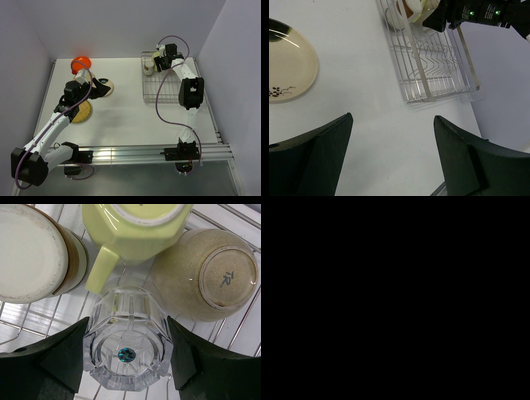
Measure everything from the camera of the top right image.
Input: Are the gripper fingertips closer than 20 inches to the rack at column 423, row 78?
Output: yes
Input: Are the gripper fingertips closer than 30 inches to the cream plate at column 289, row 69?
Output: yes
